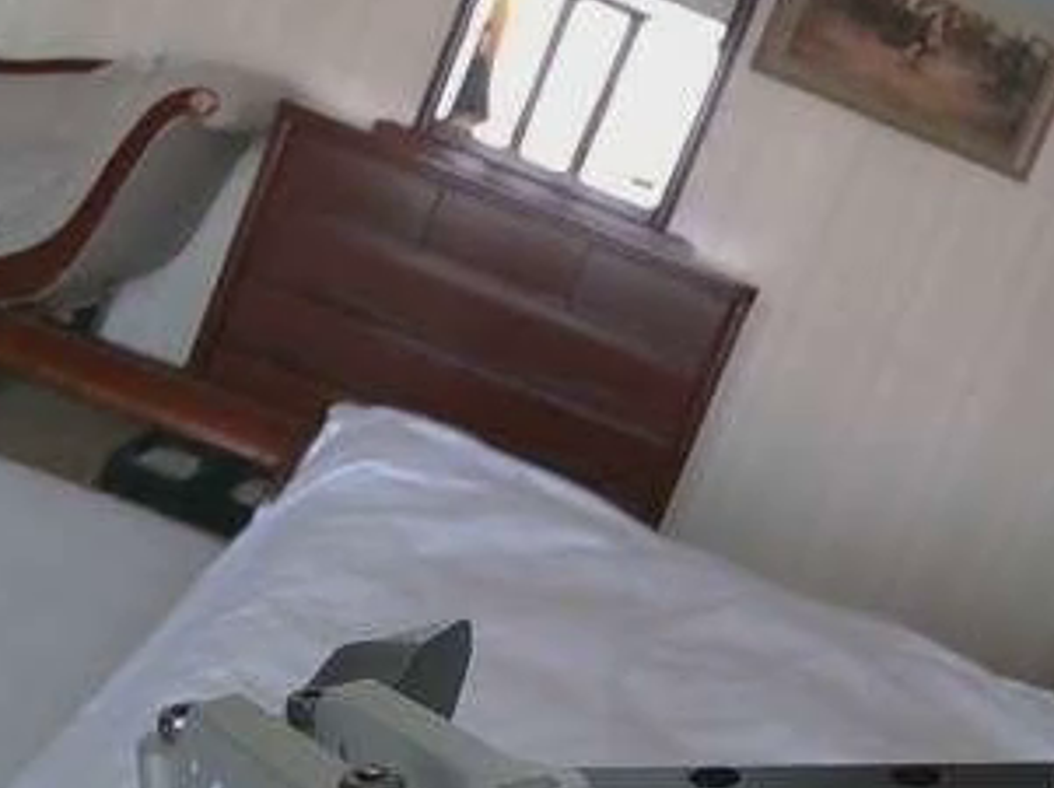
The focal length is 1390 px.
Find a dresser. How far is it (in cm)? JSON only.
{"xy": [477, 316], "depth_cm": 318.0}
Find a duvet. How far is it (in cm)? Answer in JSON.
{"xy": [604, 646], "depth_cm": 126.6}
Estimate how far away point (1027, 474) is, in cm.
379.6
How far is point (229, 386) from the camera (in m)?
3.154
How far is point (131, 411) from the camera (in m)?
1.653
